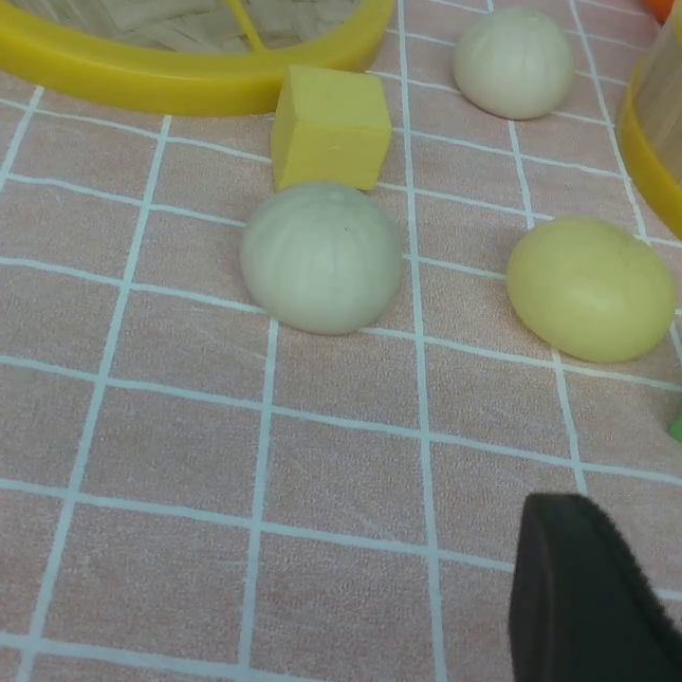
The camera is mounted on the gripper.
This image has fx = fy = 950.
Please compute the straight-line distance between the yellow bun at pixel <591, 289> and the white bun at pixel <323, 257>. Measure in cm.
9.1 centimetres

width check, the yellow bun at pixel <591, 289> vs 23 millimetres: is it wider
yes

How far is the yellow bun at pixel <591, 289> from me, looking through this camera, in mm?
313 millimetres

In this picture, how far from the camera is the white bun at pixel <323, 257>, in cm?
29.2 centimetres

